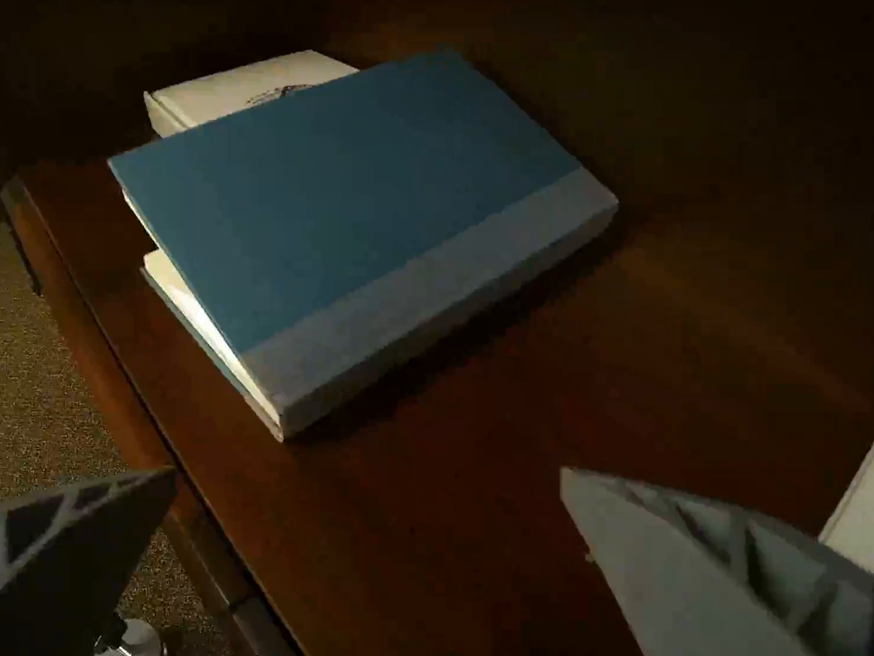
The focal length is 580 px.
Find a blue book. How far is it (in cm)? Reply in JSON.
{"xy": [333, 222], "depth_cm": 28.9}
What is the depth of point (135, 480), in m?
0.097
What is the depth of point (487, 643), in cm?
19.5
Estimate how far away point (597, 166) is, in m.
0.344
